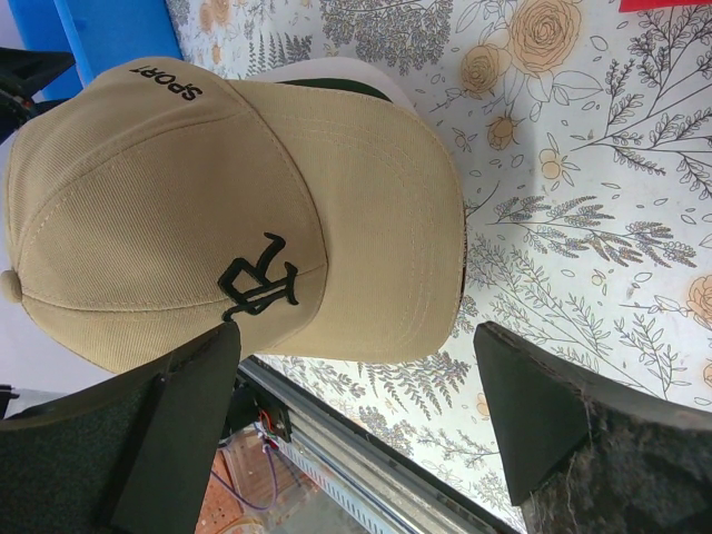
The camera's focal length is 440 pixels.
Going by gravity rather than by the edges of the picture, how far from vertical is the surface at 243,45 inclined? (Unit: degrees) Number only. 90
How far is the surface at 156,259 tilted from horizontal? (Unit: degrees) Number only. 65
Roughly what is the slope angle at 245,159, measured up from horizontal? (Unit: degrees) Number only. 86
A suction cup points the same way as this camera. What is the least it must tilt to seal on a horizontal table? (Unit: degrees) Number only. 54
